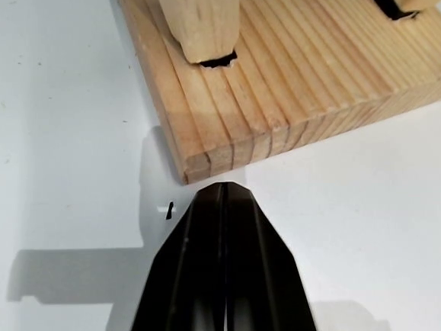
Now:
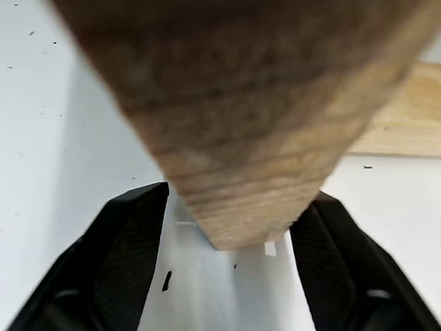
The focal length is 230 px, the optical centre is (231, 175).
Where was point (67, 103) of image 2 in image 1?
[46, 45]
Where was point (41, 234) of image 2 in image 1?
[37, 172]
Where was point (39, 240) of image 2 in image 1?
[37, 177]
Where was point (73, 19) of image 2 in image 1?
on the gripper
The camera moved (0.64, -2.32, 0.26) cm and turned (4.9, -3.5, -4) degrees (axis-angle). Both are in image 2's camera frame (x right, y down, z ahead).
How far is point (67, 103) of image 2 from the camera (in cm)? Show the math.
Same point in image 1: (46, 45)
Lens distortion: small
Without the rotation = (46, 45) rotated by (-4.9, 3.5, 4) degrees = (83, 64)
Shift in y = 64 - 103 = -39 px
Pixels from centre = 64 - 175 = -111 px
Depth = (focal length * move down - pixels from centre * move ahead) / shift = (230 * (-2.32) - (-111) * 0.26) / (-39) = (-533.6 - (-28.86)) / (-39) = -504.74 / (-39) = 12.9 cm
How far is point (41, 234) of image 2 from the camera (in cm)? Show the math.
Same point in image 1: (37, 172)
Lens distortion: small
Without the rotation = (37, 172) rotated by (-4.9, 3.5, 4) degrees = (60, 179)
Shift in y = 179 - 234 = -55 px
Pixels from centre = 179 - 175 = 4 px
Depth = (focal length * move down - pixels from centre * move ahead) / shift = (230 * (-2.32) - 4 * 0.26) / (-55) = (-533.6 - 1.04) / (-55) = -534.64 / (-55) = 9.7 cm
